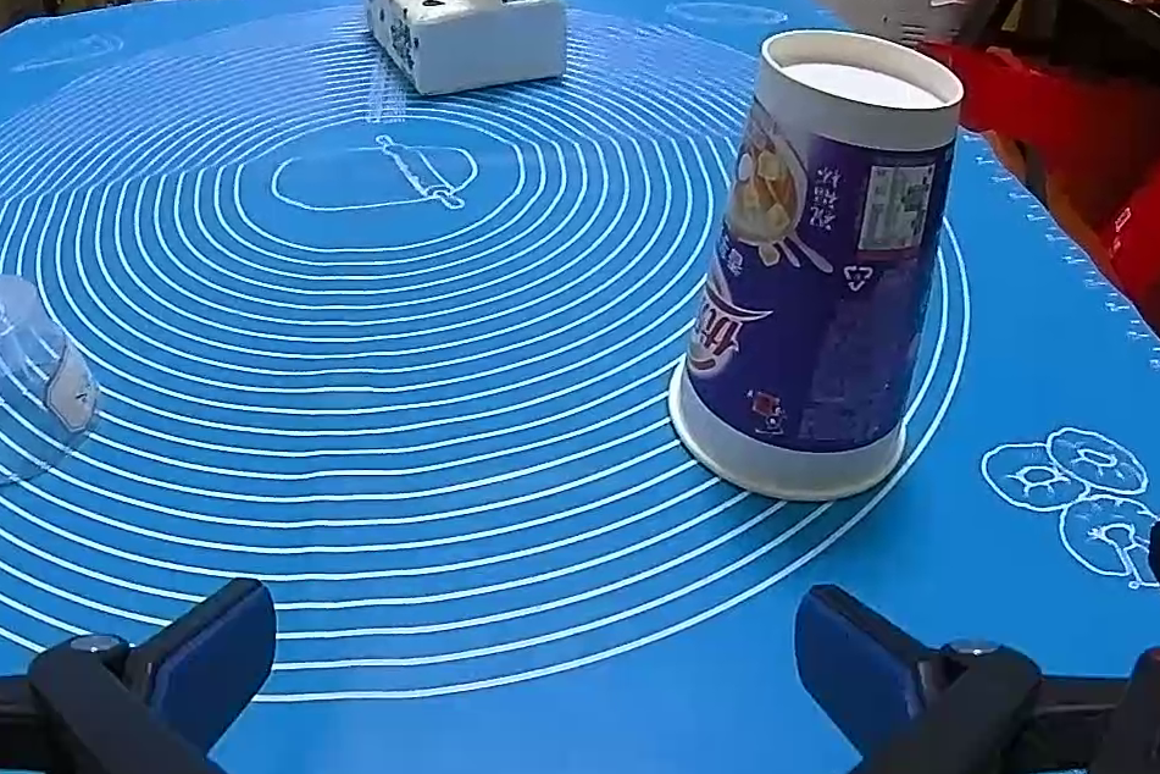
the purple paper cup at (820, 275), width
(Unit: inches) Best guess: 2.4 inches.
What is the direct line distance between the purple paper cup at (820, 275) and the blue mat at (416, 337) in inches? It's about 6.0 inches.
Nearer to camera: the blue mat at (416, 337), or the purple paper cup at (820, 275)? The purple paper cup sits closer.
